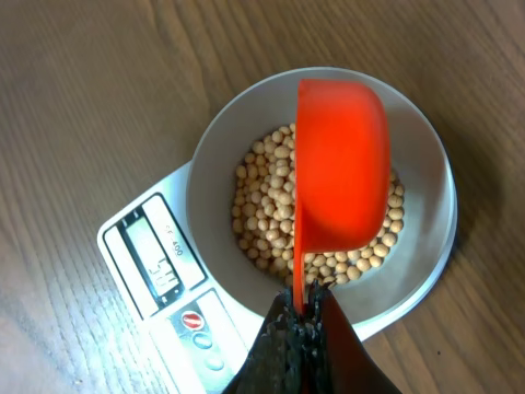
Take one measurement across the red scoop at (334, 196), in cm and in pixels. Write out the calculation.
Actual span: about 2.7 cm
Edges: (295, 196), (386, 197)
Span in the image = sqrt((386 - 295)^2 + (197 - 196)^2) = 91 px
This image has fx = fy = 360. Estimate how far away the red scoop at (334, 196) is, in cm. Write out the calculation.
Depth = focal length * actual span / span in the image = 360 * 2.7 / 91 = 10.7 cm
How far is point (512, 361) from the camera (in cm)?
21.2
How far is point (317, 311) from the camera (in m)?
0.081
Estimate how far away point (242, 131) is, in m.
0.188
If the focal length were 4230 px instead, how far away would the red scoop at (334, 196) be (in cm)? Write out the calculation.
Depth = focal length * actual span / span in the image = 4230 * 2.7 / 91 = 125.5 cm
